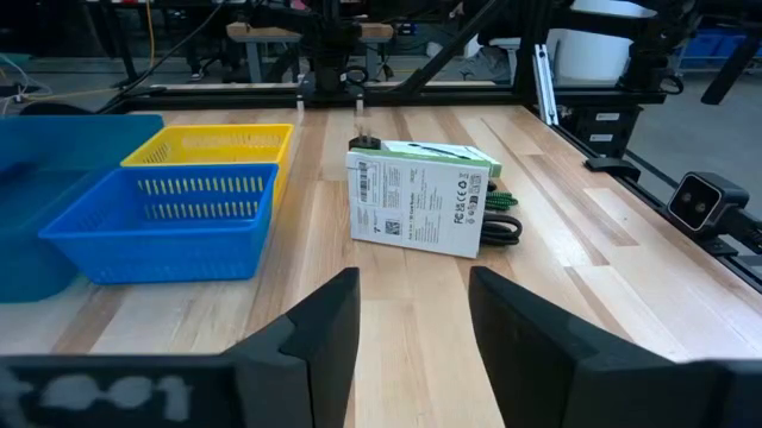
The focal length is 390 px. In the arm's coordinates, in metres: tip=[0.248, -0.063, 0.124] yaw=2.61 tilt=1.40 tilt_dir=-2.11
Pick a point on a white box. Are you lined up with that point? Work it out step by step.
White box: pixel (417, 194)
Going straight down, the gripper lands: below the picture
Error right in the picture ~ 0.021 m
Error up in the picture ~ 0.206 m
Picture right, in the arm's axes = (cos(yaw), sin(yaw)) = (cos(2.61), sin(2.61)) = (-0.862, 0.507)
Picture up, in the arm's axes = (-sin(yaw), cos(yaw)) = (-0.507, -0.862)
Move = error right * picture right + error up * picture up = 0.021 * (-0.862, 0.507) + 0.206 * (-0.507, -0.862) = (-0.123, -0.167) m
Goal = tip + move = (0.248, -0.063) + (-0.123, -0.167) = (0.125, -0.230) m
Distance to move = sqrt((-0.123)**2 + (-0.167)**2) = 0.207 m
Lined up (within 0.02 m)? 0.207 >= 0.02, so no
